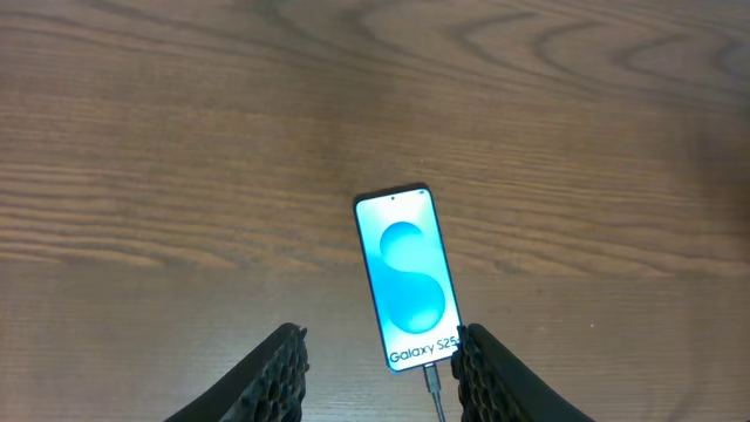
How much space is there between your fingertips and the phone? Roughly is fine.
About 26 cm.

